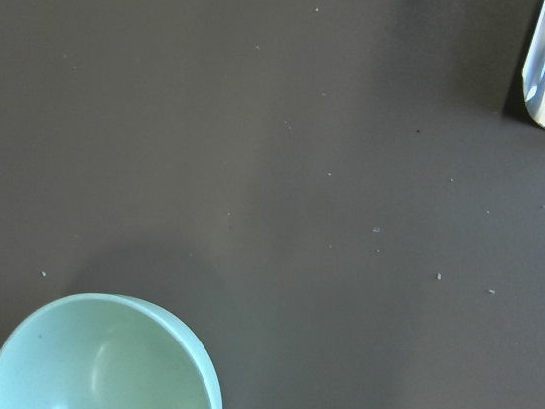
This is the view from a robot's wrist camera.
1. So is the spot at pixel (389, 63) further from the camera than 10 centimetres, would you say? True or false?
true
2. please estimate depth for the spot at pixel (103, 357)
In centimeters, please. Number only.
29.3
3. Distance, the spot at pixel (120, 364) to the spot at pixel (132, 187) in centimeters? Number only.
11.3
